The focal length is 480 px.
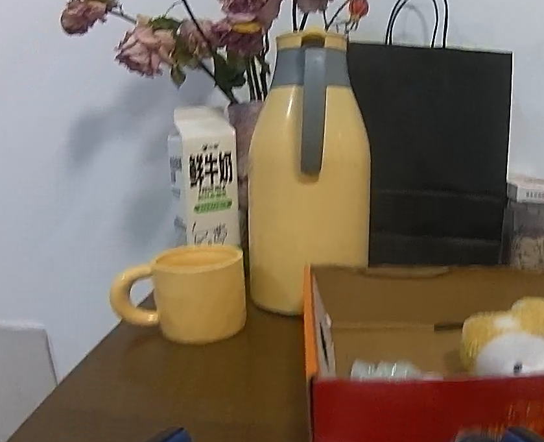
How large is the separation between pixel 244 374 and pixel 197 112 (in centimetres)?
35.6

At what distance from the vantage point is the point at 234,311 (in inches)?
18.82

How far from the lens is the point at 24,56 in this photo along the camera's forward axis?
803 mm

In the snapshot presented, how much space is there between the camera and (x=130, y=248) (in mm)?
832

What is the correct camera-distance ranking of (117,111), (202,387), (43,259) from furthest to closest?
(43,259)
(117,111)
(202,387)

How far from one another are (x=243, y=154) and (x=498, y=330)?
1.303ft

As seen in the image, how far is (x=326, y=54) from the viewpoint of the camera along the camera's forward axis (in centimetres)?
49.8

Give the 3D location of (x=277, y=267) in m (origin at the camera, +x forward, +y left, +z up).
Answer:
(0.519, -0.005, -0.050)

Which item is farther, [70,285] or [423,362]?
[70,285]

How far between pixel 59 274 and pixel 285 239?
562mm

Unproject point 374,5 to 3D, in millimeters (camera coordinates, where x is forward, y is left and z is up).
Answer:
(688, -144, 339)

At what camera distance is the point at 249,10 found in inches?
20.56

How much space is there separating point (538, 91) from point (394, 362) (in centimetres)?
52.5

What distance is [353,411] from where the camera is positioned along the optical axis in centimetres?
25.1

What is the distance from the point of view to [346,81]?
0.524m

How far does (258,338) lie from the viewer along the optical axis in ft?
1.545

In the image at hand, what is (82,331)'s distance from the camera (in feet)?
2.903

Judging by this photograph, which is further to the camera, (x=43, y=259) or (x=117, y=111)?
(x=43, y=259)

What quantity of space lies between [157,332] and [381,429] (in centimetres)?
30.1

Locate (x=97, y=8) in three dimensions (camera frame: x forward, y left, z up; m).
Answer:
(0.588, 0.243, 0.295)

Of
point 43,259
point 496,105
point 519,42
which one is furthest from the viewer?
point 43,259

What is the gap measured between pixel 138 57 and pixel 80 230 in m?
0.424

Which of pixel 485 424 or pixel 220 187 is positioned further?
pixel 220 187
